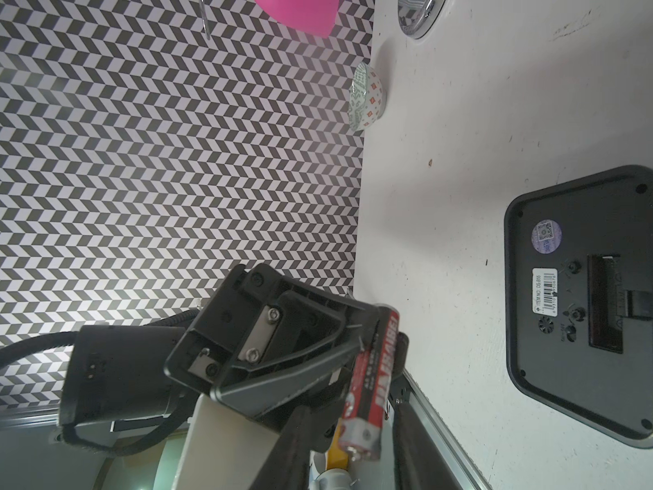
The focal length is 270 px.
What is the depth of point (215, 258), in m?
0.664
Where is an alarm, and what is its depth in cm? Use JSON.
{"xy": [589, 374], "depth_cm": 17.6}
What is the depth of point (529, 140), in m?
0.239
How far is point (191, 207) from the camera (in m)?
0.617
